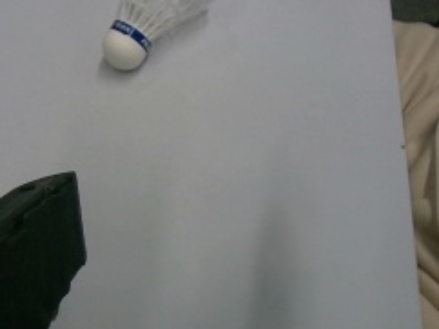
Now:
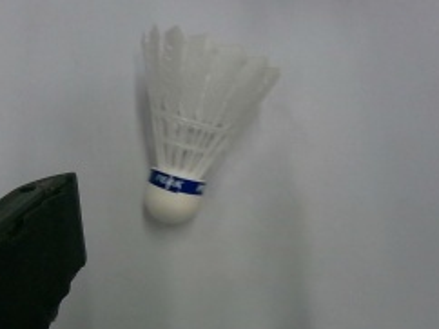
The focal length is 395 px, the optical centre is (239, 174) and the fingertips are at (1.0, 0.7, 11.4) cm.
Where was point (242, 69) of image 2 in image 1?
out of view
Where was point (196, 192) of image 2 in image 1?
[142, 44]
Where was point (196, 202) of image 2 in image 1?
[141, 55]
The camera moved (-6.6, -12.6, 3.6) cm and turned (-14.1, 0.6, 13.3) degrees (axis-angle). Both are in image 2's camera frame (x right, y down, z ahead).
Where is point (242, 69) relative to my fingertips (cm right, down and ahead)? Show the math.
Match in image 1: out of view, so can't triangulate
Depth: about 16.1 cm
Right of the camera = (x - centre x) * depth / focal length = (242 - 239) * 16.1 / 395 = 0.1 cm
Down from the camera = (y - centre y) * depth / focal length = (69 - 174) * 16.1 / 395 = -4.3 cm
From the fingertips = (right, down, depth) - fingertips = (0.1, -4.3, 16.1) - (1.0, 0.7, 11.4) = (-0.9, -5.0, 4.7) cm
Between the fingers? no
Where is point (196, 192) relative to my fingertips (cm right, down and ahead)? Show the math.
Match in image 1: (142, 44)
Lens distortion: small
Corrected for the turn = (142, 44) rotated by (14.1, -0.6, -13.3) degrees = (84, -44)
Parallax in y = -44 - 192 = -236 px
Pixels from centre = -44 - 174 = -218 px
Depth = (focal length * move down - pixels from centre * move ahead) / parallax = (395 * (-12.6) - (-218) * 3.6) / (-236) = (-4977 - (-784.8)) / (-236) = -4192.2 / (-236) = 17.8 cm
Right of the camera = (x - centre x) * depth / focal length = (196 - 239) * 17.8 / 395 = -1.9 cm
Down from the camera = (y - centre y) * depth / focal length = (192 - 174) * 17.8 / 395 = 0.8 cm
From the fingertips = (right, down, depth) - fingertips = (-1.9, 0.8, 17.8) - (1.0, 0.7, 11.4) = (-2.9, 0.1, 6.4) cm
Between the fingers? no
